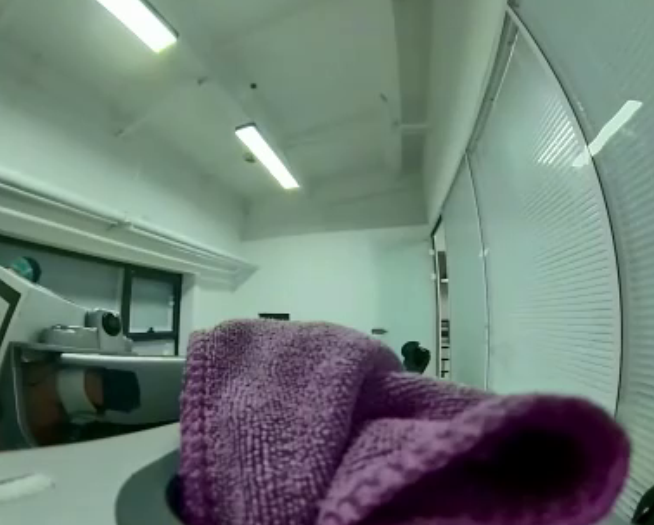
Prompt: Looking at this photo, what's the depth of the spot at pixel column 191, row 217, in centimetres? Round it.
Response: 351 cm

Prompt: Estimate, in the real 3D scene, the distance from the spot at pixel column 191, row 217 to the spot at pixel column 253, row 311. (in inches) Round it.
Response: 77 in

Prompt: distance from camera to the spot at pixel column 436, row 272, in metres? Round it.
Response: 3.80 m

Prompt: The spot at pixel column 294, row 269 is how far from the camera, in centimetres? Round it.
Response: 444 cm

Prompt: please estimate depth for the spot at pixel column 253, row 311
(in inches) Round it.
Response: 177 in

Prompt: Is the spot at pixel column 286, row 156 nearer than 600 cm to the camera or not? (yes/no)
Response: Yes

